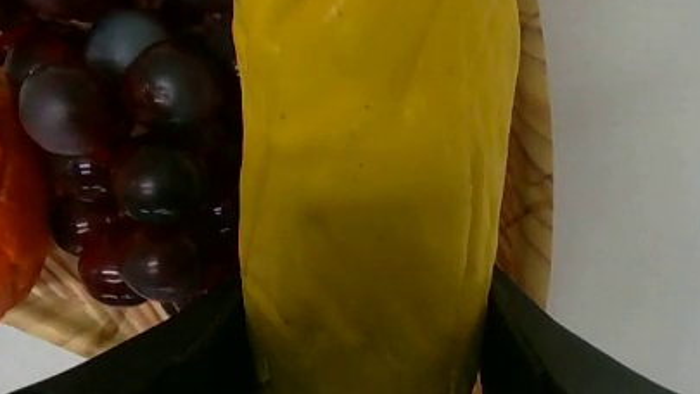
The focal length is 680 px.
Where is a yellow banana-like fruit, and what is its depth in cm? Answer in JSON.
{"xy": [367, 120], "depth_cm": 9.7}
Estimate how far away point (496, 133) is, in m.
0.108
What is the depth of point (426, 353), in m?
0.110
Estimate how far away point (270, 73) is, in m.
0.096
